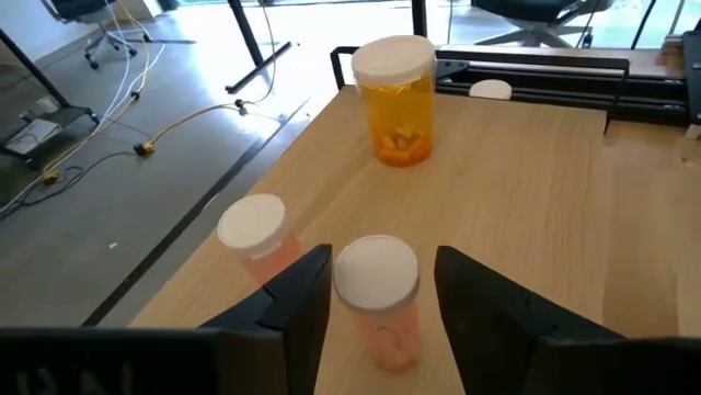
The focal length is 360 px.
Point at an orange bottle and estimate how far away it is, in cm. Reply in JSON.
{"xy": [399, 99], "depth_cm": 19.1}
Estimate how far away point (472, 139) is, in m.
0.230
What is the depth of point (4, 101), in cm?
321.0
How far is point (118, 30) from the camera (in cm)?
416.8
